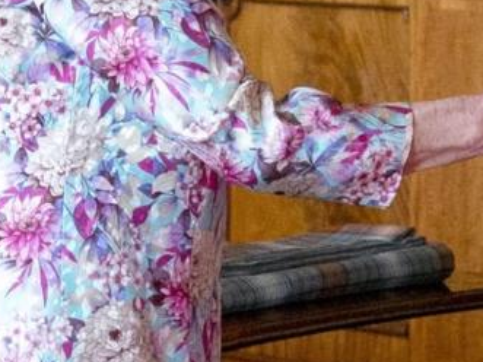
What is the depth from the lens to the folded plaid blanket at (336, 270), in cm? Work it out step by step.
Edge pixels: (221, 283), (450, 251)
Real size across the view ≈ 29.4 cm
Apparent size = √((450 − 221)² + (283 − 251)²) = 231 px
Focal length ≈ 2510 px
Depth = focal length × real size / apparent size = 2510 × 29.4 / 231 = 319.5 cm
